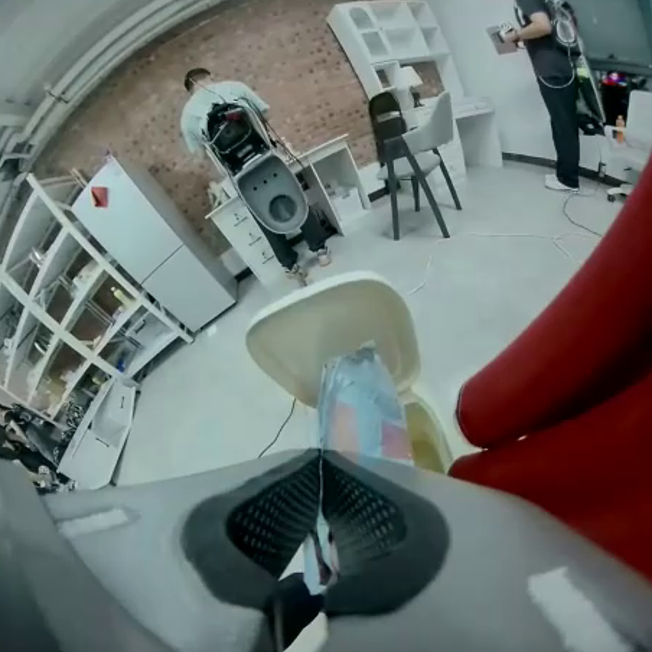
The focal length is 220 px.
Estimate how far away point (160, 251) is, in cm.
135.2
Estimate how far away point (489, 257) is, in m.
0.896
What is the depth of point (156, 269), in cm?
141.4
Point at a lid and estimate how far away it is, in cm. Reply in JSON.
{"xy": [335, 316], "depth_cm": 20.6}
